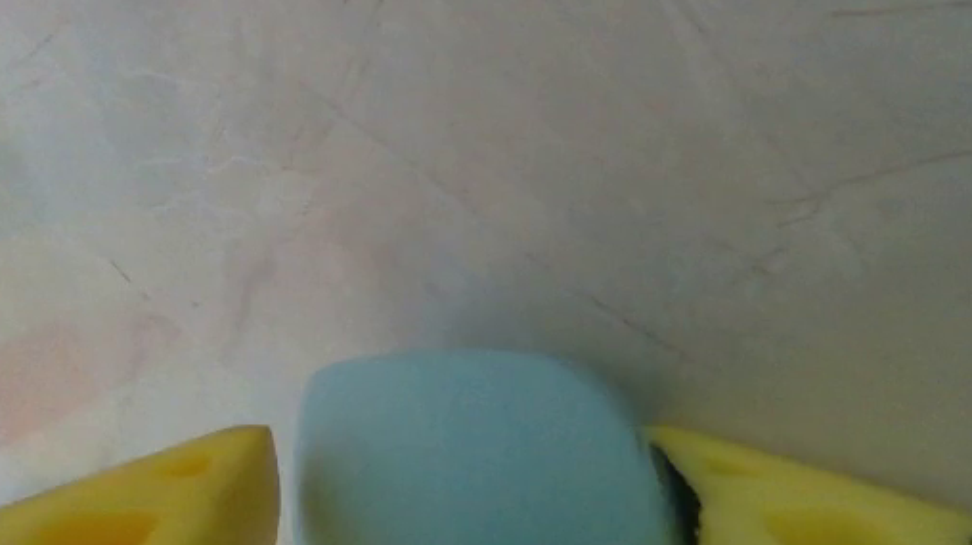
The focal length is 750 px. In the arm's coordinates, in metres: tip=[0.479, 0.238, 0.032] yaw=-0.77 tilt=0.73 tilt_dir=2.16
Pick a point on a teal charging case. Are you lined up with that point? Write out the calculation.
Teal charging case: pixel (483, 486)
Spot straight below the gripper: (456, 465)
Offset right in the picture ≈ 0.013 m
Offset up in the picture ≈ 0.010 m, ignoring height (the point only appears below the landing spot because of the viewpoint)
Picture right, in the arm's axes = (cos(yaw), sin(yaw)) = (cos(-0.77), sin(-0.77)) = (0.718, -0.696)
Picture up, in the arm's axes = (-sin(yaw), cos(yaw)) = (0.696, 0.718)
Move = offset right * picture right + offset up * picture up = 0.013 * (0.718, -0.696) + 0.010 * (0.696, 0.718) = (0.016, -0.002) m
Target = tip + move = (0.479, 0.238) + (0.016, -0.002) = (0.495, 0.236) m
Distance to move = sqrt(0.016^2 + (-0.002)^2) = 0.016 m
Lined up (within 0.02 m)? 0.016 < 0.02, so yes
